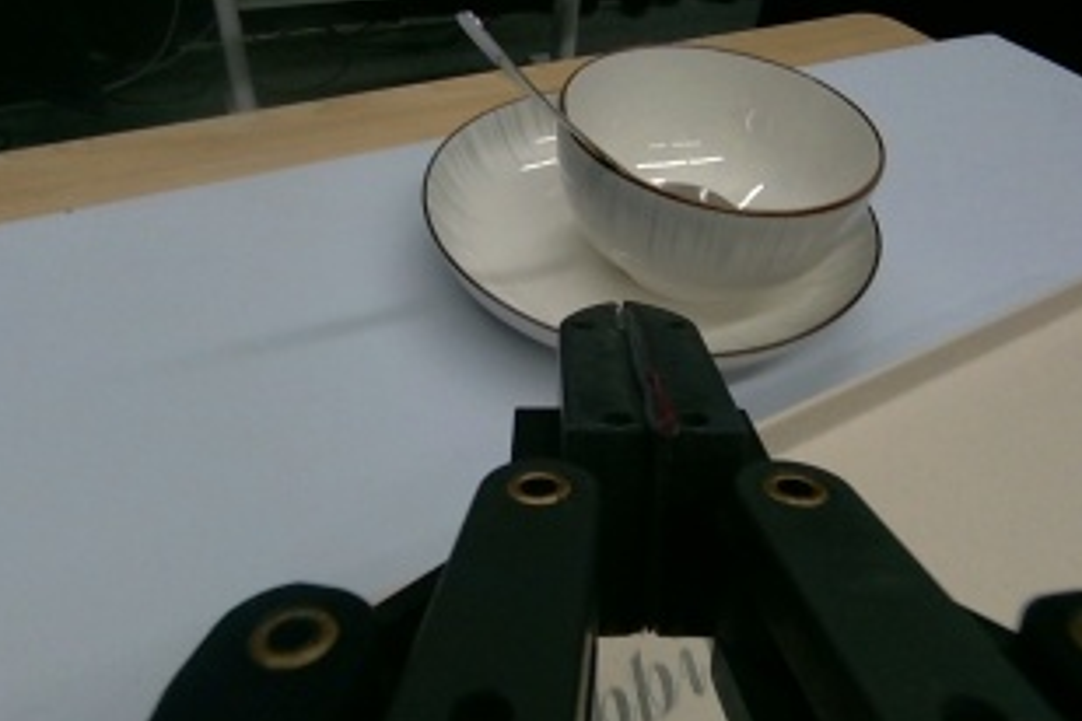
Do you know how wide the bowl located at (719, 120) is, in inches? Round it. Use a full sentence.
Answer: The real-world width of the bowl located at (719, 120) is close to 4in.
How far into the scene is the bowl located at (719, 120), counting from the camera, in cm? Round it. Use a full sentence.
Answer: The bowl located at (719, 120) is at a depth of 31cm.
